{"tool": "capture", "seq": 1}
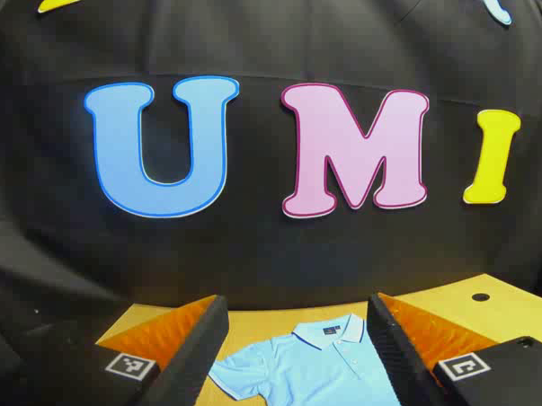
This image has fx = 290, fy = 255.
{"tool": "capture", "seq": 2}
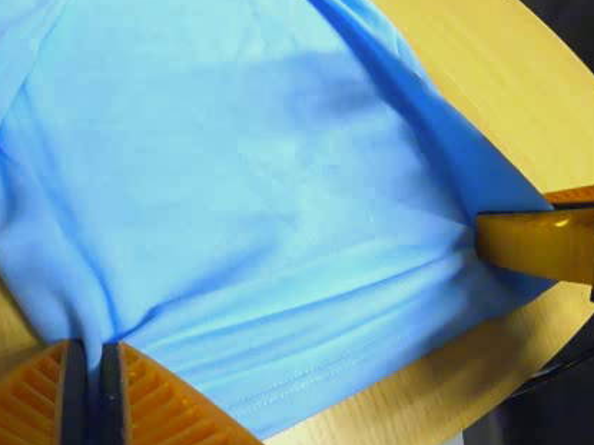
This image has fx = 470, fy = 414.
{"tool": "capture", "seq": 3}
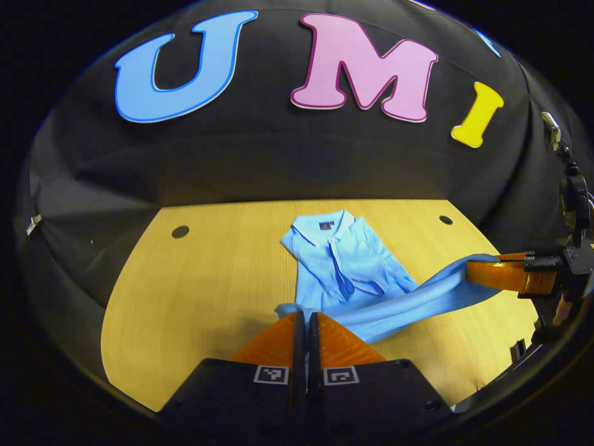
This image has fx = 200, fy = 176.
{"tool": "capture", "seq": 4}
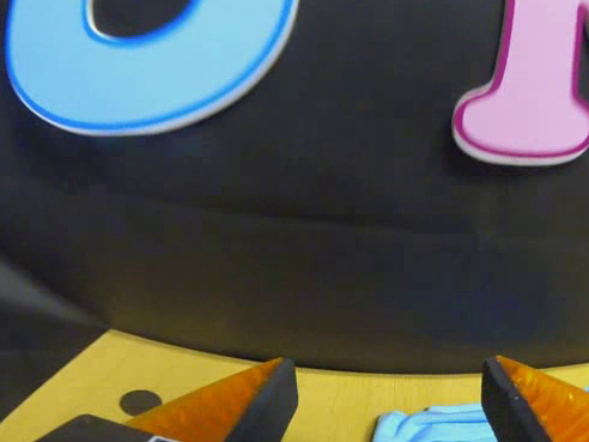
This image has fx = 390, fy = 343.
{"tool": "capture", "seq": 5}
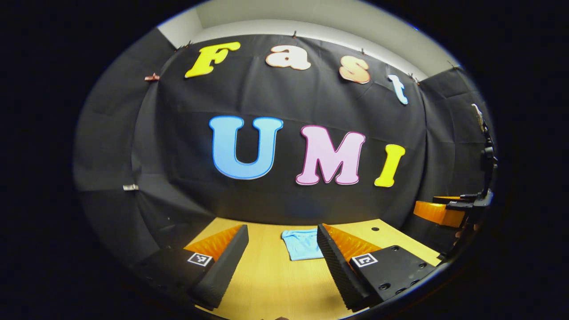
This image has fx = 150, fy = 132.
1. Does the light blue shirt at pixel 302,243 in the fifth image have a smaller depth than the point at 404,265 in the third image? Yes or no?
no
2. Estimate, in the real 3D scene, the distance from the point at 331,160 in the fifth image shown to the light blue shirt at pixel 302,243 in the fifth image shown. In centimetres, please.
46.7
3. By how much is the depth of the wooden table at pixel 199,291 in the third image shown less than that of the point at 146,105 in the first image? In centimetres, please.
18.4
